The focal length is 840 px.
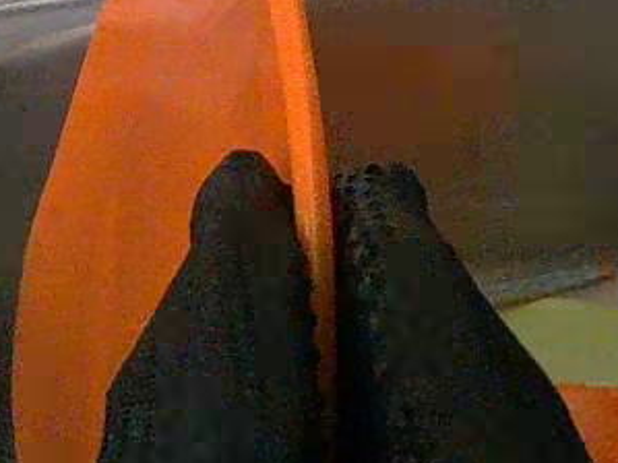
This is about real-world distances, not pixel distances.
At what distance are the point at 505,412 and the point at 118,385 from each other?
31mm

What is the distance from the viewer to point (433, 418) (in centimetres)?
6.4

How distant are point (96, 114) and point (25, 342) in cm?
7.6

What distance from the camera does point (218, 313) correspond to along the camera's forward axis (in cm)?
6.8

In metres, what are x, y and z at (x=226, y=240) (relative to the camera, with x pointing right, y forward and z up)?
(-0.008, 0.075, -0.001)

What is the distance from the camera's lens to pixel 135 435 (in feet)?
0.21

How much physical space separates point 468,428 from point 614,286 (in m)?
0.33

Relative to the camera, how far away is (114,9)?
0.654 ft

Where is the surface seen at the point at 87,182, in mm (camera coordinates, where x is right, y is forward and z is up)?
(-61, 221, 13)

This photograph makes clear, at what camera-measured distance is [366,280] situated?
0.242ft

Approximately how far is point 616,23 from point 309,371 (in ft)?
0.97

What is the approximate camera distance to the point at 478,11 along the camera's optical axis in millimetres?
321

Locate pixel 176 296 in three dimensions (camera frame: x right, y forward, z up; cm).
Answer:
(-1.2, 7.2, -0.6)

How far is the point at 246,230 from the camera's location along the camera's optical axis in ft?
0.25

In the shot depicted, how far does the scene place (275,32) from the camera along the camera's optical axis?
0.282 ft

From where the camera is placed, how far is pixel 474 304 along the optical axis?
72 millimetres
